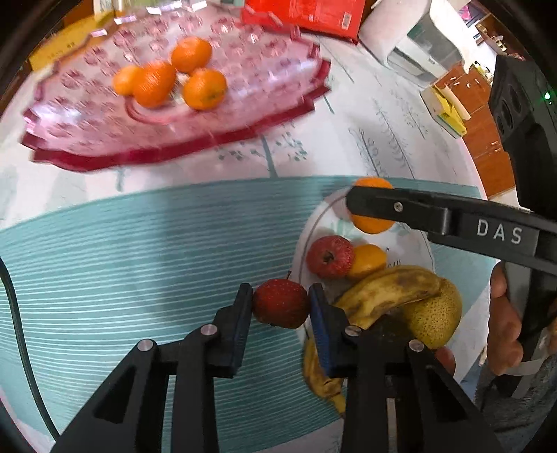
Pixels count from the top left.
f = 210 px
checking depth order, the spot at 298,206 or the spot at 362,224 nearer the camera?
the spot at 362,224
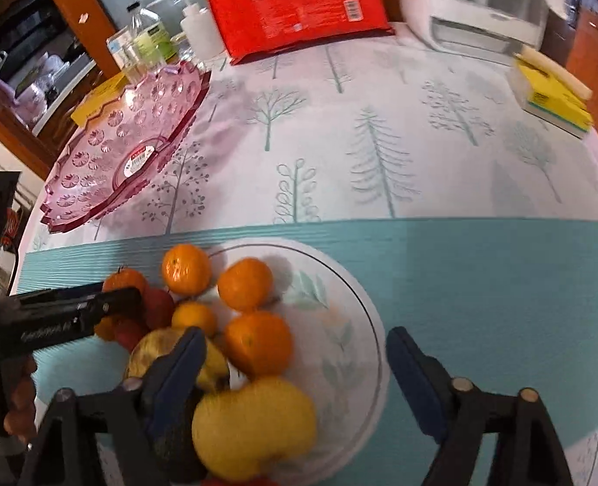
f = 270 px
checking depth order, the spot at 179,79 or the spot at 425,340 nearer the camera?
the spot at 425,340
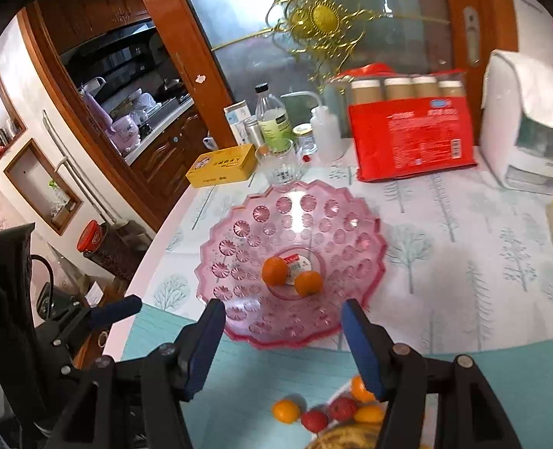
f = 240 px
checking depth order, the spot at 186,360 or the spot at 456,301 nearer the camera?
the spot at 186,360
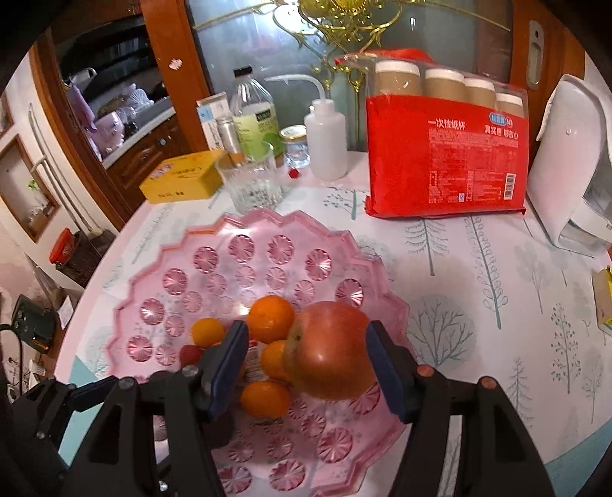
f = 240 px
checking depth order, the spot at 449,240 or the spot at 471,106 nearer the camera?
the spot at 471,106
